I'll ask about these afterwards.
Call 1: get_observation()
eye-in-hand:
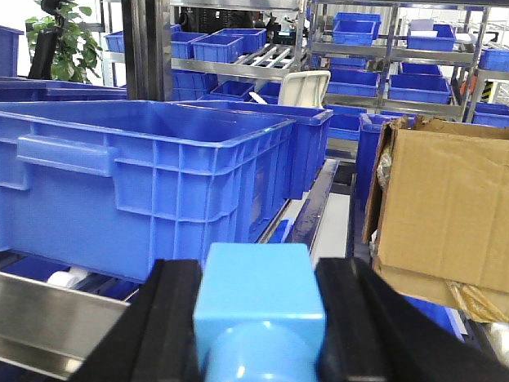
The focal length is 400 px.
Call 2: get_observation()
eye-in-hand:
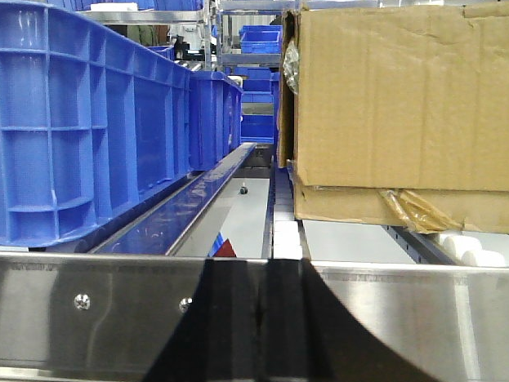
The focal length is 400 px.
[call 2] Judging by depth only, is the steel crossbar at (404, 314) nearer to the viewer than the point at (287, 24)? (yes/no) Yes.
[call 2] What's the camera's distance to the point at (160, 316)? Close to 22.5 cm.
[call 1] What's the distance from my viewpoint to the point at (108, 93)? Close to 104.9 cm.
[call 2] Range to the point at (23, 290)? Approximately 23.3 cm.
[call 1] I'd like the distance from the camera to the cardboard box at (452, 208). The depth is 44.2 cm.
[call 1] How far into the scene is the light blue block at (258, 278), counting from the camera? The light blue block at (258, 278) sits about 10.3 cm away.
